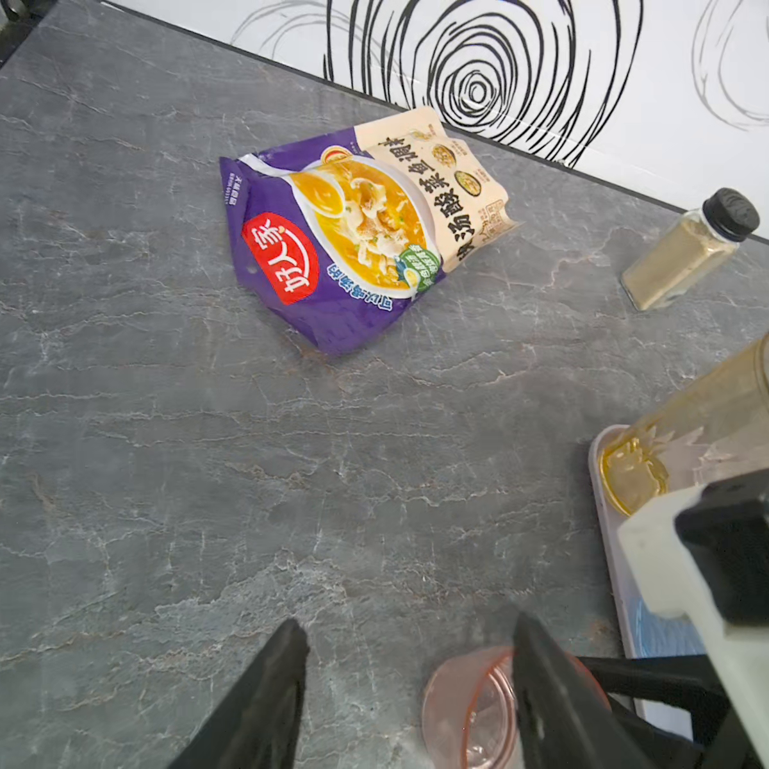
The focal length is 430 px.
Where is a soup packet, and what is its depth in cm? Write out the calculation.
Location: (362, 209)
Opposite edges: (235, 267), (507, 199)
Size in the image = sqrt((507 - 235)^2 + (267 - 199)^2) = 280 px
True size: about 23.3 cm
Depth = focal length * true size / size in the image = 430 * 23.3 / 280 = 35.8 cm
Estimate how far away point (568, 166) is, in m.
0.527
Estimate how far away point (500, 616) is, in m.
0.267
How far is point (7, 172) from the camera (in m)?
0.291
